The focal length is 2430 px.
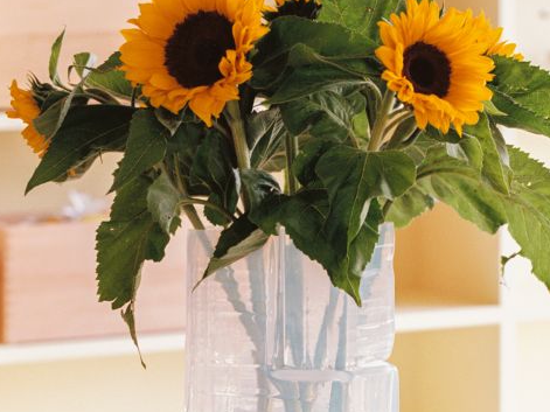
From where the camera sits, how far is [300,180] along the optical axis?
1.70 meters

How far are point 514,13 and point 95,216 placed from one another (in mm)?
865

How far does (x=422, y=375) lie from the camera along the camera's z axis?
423 cm

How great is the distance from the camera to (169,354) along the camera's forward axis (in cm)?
400

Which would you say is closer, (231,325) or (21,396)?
(231,325)

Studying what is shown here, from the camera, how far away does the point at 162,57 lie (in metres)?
1.66

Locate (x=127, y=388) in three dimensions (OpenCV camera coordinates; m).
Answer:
(-0.24, 0.30, 3.98)

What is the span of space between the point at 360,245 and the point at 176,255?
1970 mm

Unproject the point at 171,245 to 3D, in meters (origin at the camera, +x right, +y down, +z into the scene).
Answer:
(-0.15, 0.06, 3.57)

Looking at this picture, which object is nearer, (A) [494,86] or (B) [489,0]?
(A) [494,86]

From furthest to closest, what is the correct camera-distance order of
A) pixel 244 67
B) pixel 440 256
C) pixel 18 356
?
pixel 440 256 > pixel 18 356 > pixel 244 67

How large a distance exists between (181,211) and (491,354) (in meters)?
2.16

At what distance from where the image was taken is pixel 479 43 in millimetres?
1658

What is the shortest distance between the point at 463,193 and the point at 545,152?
96.3 inches

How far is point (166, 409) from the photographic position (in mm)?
4030

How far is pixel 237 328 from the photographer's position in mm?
1781

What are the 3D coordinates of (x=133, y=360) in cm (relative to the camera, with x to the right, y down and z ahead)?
(-23, 25, 394)

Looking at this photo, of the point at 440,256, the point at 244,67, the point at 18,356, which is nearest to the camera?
the point at 244,67

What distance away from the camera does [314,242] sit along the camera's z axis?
1631 millimetres

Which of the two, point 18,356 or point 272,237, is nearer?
point 272,237

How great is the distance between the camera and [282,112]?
1679 millimetres

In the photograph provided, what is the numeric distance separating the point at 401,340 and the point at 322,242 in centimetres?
262

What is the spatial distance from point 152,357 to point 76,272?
47 centimetres
